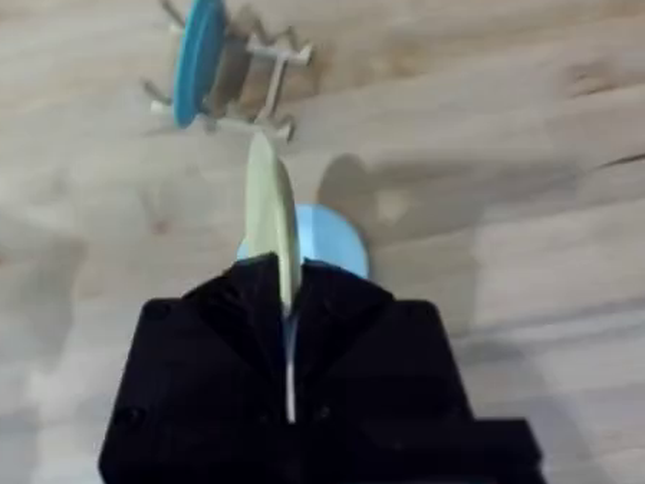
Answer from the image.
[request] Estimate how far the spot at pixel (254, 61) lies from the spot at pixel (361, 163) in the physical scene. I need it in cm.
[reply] Roughly 13.1 centimeters in a straight line.
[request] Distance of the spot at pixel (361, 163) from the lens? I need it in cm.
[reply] Depth: 45.9 centimeters.
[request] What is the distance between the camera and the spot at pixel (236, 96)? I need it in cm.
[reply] Maybe 46.2 centimeters.
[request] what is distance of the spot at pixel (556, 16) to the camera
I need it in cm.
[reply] I'd estimate 44.6 centimeters.
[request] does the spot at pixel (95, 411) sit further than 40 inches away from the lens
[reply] no
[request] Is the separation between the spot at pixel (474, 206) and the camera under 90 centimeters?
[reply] yes
